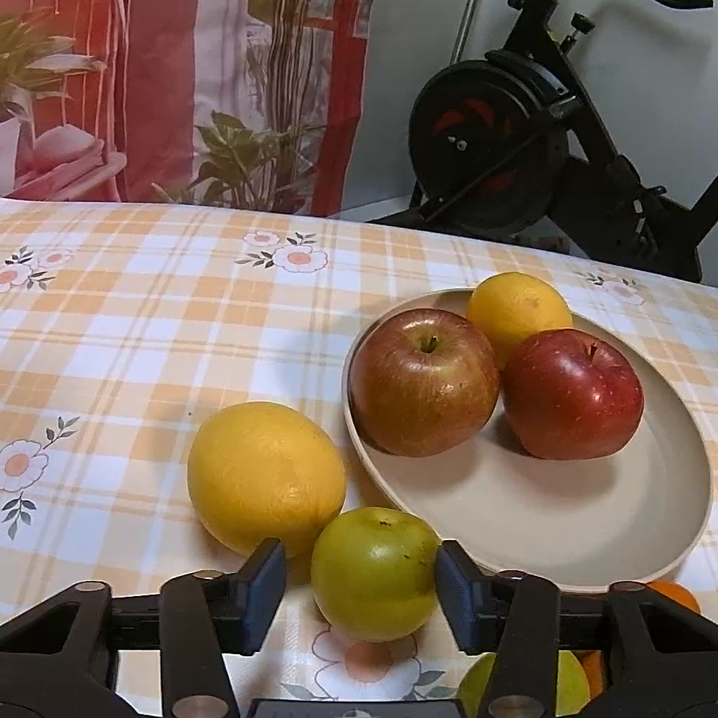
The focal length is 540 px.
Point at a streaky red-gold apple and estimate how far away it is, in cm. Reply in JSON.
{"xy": [424, 382], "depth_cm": 20.8}
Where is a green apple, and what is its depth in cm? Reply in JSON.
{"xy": [374, 573], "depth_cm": 16.1}
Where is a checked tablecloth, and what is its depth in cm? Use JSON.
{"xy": [81, 369], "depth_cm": 26.4}
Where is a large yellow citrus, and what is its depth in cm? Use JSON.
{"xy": [265, 478], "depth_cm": 17.6}
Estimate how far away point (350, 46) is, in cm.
76.6
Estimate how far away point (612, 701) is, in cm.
5.7
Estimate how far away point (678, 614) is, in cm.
8.0
